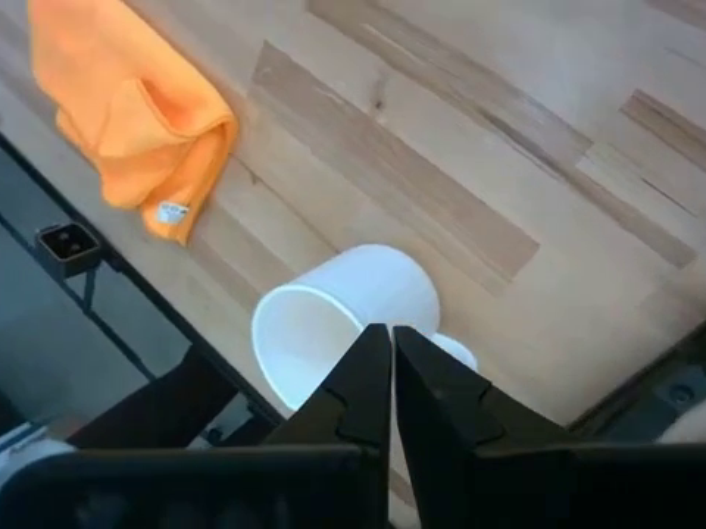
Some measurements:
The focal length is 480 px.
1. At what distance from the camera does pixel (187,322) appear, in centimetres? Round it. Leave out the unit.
47
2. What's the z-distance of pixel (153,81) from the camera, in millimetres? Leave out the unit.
357
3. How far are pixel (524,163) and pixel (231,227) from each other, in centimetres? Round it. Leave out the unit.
23
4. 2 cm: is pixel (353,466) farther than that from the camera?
yep
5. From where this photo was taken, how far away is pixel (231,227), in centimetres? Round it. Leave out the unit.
39
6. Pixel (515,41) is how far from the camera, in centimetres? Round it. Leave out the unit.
23
